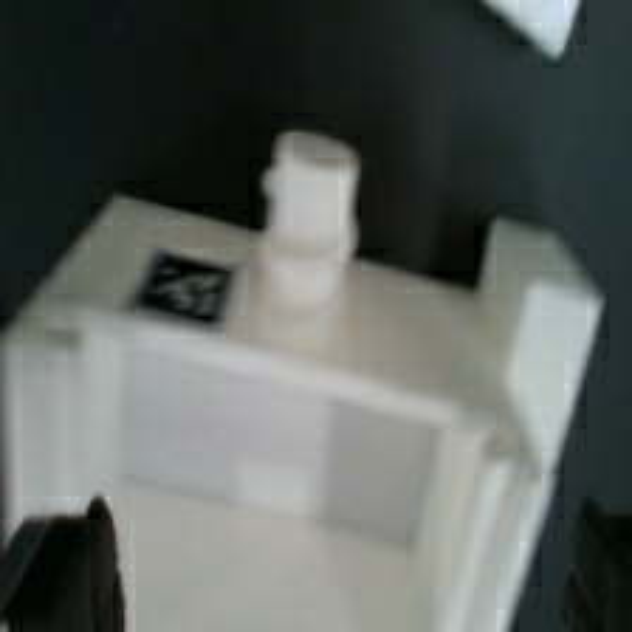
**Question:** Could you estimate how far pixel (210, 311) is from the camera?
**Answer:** 4.4 inches

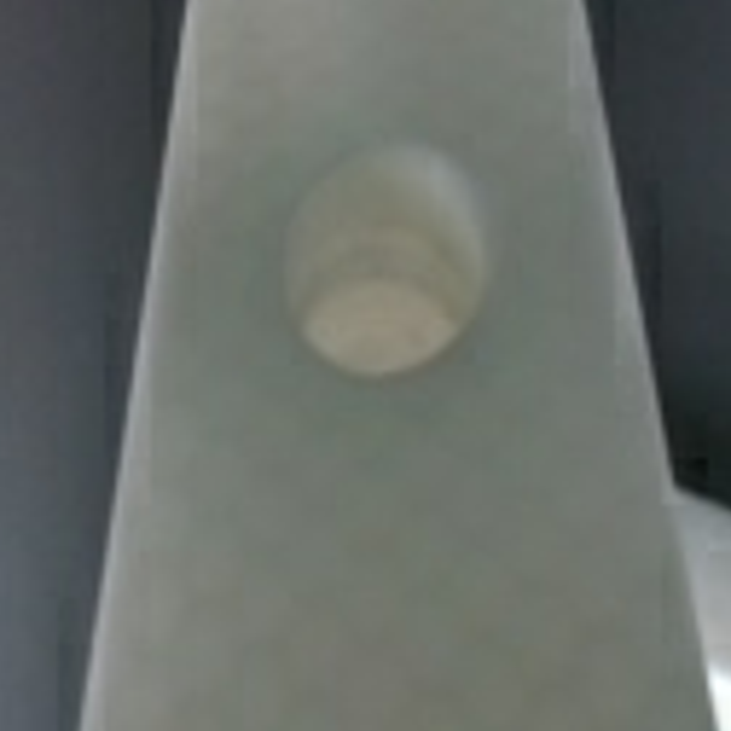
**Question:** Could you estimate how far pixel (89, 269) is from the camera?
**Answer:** 10.4 inches

